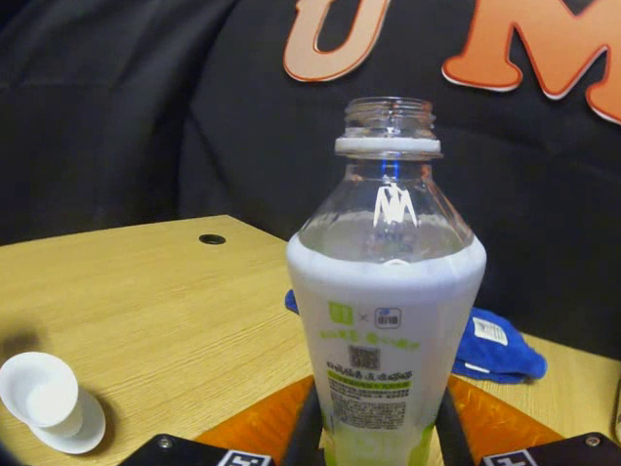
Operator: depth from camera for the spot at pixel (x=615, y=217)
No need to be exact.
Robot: About 0.24 metres
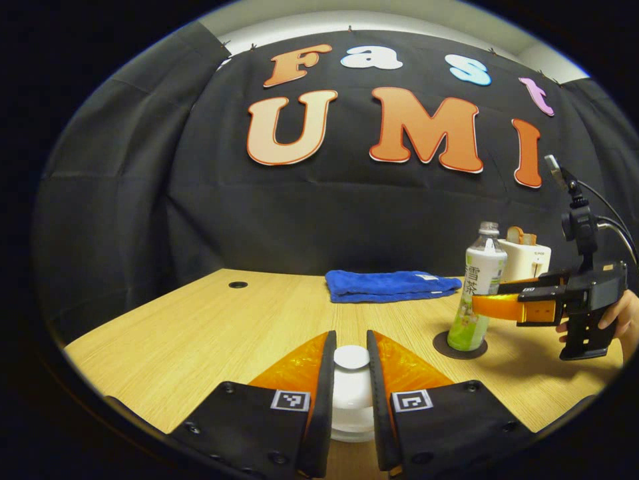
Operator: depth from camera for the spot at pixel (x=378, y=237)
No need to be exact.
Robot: About 0.61 metres
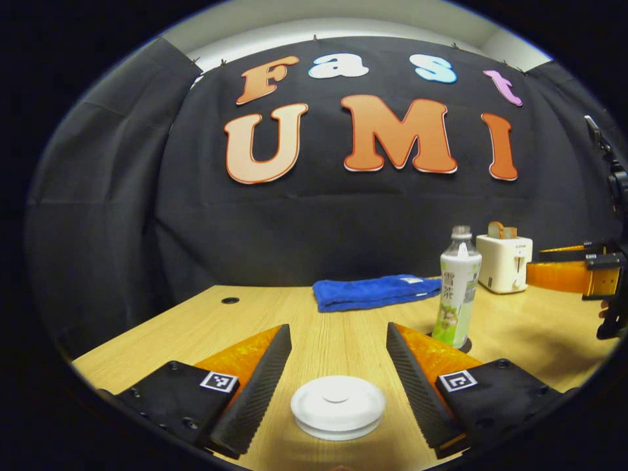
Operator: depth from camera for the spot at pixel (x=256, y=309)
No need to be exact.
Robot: About 0.52 metres
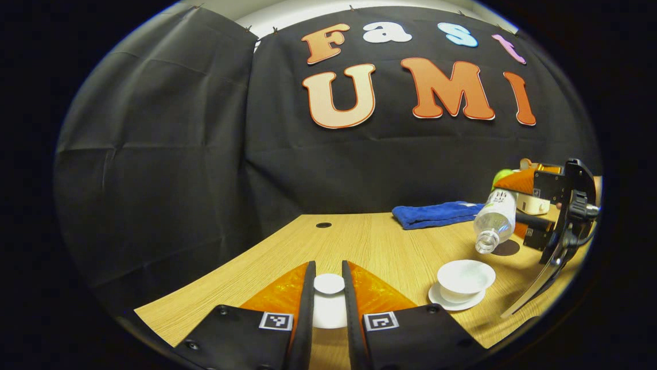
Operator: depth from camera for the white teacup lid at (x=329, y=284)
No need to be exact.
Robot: About 0.11 metres
